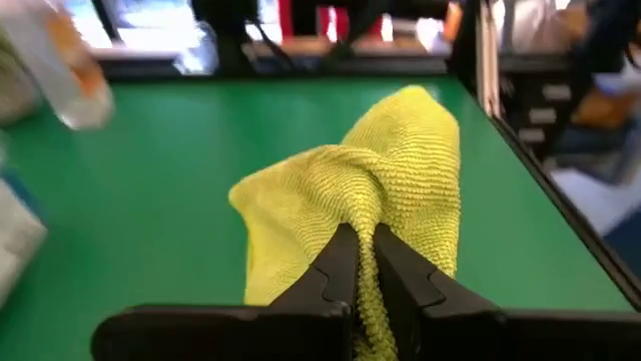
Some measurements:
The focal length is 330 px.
The estimated depth of the spot at pixel column 402, row 46 from the camera is 57.2 cm.
The camera sees the spot at pixel column 37, row 173 at a depth of 35.1 cm.
Seen from the camera, the spot at pixel column 401, row 127 lies at a depth of 12.5 cm.
In this photo, of the spot at pixel column 623, row 238 and the spot at pixel column 525, row 216, the one closer to the camera is the spot at pixel column 525, row 216.
The z-distance from the camera to the spot at pixel column 171, row 97 is 47.0 cm.
The photo places the spot at pixel column 365, row 313 at a depth of 8.2 cm.
As the crow flies, the spot at pixel column 623, row 238 to the spot at pixel column 525, row 216 is 32.3 cm.
